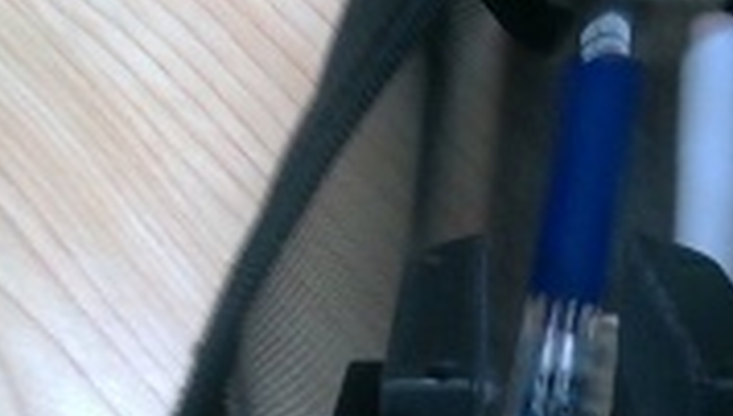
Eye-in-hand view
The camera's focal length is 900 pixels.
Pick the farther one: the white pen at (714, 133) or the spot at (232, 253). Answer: The spot at (232, 253).
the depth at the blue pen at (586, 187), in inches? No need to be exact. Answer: 6 inches.
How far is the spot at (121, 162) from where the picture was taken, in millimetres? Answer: 193 millimetres.
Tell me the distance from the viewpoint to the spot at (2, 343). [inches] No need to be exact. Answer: 7 inches.
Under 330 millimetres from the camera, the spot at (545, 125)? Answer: Yes.
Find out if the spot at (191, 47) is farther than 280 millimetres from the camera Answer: No.
